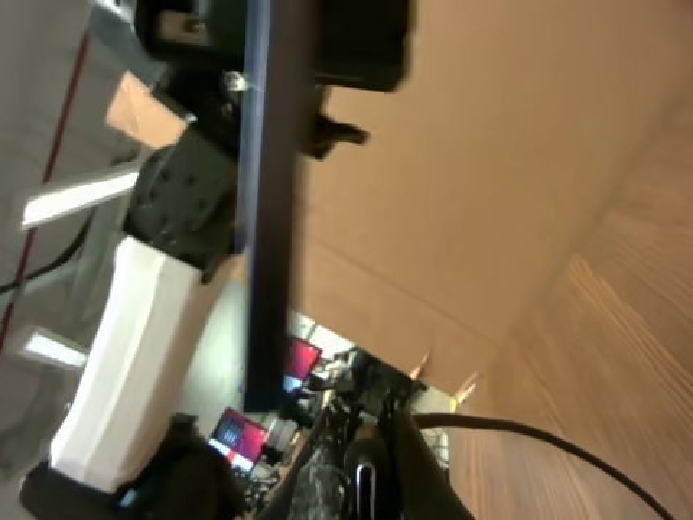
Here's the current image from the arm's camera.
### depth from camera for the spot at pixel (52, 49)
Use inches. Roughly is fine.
Looks like 116 in.

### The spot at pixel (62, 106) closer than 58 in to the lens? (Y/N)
N

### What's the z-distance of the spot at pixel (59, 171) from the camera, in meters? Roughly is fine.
Approximately 3.42 m.

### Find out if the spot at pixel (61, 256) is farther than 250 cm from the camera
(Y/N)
Y

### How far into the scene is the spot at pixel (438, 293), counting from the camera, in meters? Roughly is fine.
0.87 m or so.

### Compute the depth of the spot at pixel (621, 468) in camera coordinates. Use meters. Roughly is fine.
0.45 m from the camera.

